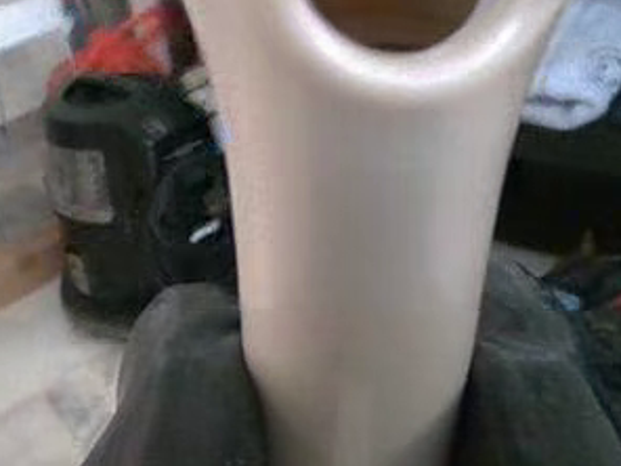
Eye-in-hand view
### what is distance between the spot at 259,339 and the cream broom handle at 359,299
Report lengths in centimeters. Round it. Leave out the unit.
1

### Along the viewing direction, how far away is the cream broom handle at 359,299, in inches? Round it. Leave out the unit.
3

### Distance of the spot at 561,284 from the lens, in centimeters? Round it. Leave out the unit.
99

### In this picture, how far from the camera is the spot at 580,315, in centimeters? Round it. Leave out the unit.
94

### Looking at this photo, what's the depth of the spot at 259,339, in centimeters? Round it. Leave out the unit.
7

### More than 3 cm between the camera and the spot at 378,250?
yes

